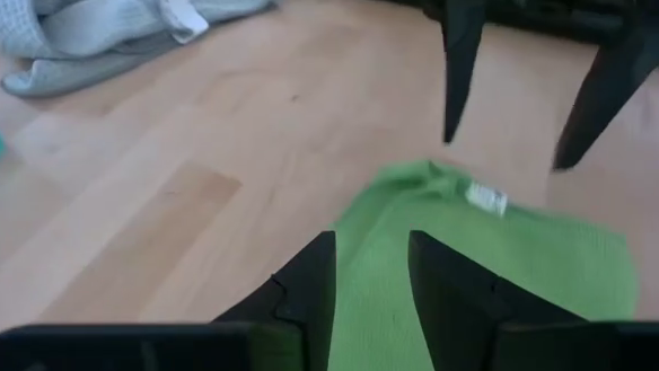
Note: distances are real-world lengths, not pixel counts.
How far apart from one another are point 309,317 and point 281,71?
296 millimetres

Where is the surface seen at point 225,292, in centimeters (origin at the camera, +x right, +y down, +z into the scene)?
(-5.7, 5.9, 20.1)

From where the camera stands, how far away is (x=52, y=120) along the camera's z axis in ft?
0.969

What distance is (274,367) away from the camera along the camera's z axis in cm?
4.3

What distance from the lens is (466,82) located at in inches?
5.96

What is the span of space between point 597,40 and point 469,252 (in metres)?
0.282

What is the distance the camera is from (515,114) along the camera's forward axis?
0.284 meters

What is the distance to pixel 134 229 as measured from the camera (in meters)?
0.228

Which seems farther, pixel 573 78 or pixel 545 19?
pixel 545 19

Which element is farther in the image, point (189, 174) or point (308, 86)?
point (308, 86)

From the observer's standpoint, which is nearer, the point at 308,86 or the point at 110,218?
the point at 110,218

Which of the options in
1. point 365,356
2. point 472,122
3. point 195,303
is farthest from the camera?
point 472,122

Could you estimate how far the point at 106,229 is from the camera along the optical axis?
0.229 m

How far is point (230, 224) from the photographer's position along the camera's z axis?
22.8cm

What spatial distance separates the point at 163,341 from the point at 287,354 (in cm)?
1.9

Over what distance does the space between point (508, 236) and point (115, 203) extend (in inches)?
9.74

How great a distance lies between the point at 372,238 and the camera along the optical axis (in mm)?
218

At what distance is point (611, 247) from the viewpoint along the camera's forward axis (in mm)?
203

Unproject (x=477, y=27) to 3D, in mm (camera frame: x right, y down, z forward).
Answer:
(61, -65, 147)

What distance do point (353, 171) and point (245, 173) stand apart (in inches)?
2.94

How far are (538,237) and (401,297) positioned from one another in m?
0.090

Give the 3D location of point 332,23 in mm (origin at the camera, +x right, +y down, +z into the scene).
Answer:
(3, -169, 379)

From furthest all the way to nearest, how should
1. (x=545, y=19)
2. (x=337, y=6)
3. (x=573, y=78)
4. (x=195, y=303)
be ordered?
1. (x=337, y=6)
2. (x=545, y=19)
3. (x=573, y=78)
4. (x=195, y=303)
